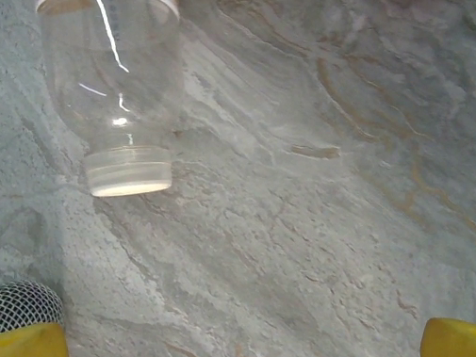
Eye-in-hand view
Treated as a south-up map, would the white-capped bottle located at column 108, row 25 lie to the south of the white cap located at column 119, row 171?

Yes

In a Cartesian frame with y pointing up over the image, would subtracting the y of the white cap located at column 119, row 171 from the y of the white-capped bottle located at column 108, row 25 give a positive or negative number?

Positive

After a pan to centre the white-capped bottle located at column 108, row 25 that stops halfway, on which side of centre does the white-capped bottle located at column 108, row 25 remain, right or left?

Left

Would shifting the gripper to the left, as the camera sees it, shrink its sideways misalignment with the white cap located at column 119, row 171?

Yes

In a left-right flipped copy of this image, is the gripper to the left or right of the white cap located at column 119, row 171?

Left

